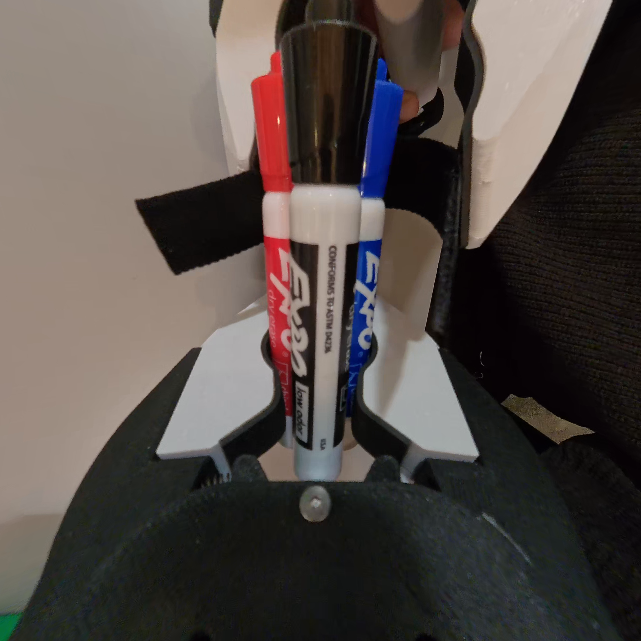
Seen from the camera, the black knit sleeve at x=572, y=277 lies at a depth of 7.9 in.
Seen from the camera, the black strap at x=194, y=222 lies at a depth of 2.8 in.
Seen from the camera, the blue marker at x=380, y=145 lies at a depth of 2.5 in.
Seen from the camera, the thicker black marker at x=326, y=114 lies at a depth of 2.0 in.
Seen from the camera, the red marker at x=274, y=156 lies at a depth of 2.5 in.
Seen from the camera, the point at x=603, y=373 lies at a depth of 7.3 in.
